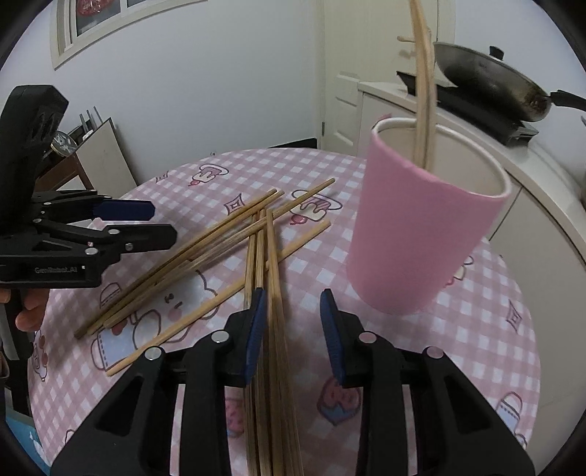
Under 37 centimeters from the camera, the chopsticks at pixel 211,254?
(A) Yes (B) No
A
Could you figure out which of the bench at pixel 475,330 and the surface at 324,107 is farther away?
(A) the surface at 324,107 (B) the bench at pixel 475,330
A
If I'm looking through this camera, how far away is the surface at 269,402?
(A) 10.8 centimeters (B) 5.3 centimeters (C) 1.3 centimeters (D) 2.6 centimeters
A
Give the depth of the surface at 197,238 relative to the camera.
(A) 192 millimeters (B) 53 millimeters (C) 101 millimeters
A
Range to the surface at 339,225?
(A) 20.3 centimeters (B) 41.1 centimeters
A
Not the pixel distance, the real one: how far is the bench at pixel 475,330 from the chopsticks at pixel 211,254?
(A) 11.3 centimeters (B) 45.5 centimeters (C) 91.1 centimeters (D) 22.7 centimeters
D
